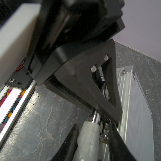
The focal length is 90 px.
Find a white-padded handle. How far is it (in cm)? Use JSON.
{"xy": [87, 139], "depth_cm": 7.3}
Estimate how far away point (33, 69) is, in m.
0.078
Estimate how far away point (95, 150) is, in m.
0.071
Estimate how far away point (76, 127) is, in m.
0.088
